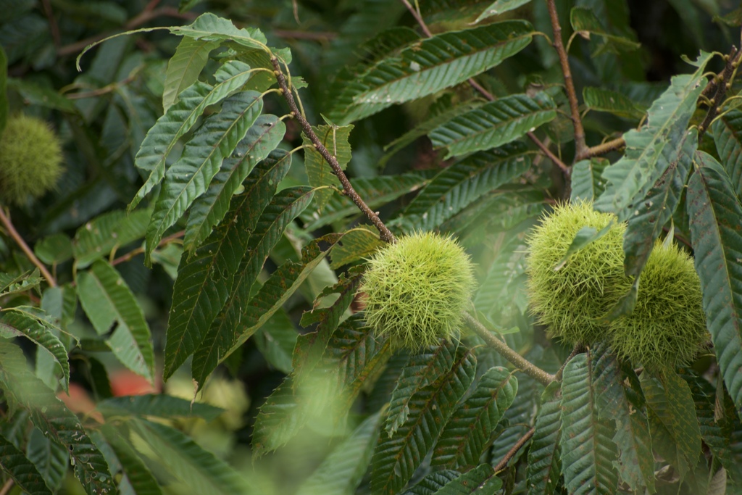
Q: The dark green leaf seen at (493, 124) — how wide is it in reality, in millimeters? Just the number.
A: 28
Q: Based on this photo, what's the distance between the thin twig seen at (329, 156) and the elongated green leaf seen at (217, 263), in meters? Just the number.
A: 0.081
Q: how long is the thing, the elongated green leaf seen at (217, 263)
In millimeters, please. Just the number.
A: 130
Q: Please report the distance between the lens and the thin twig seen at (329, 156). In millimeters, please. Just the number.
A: 511
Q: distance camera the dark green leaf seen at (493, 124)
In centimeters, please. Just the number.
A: 64.6
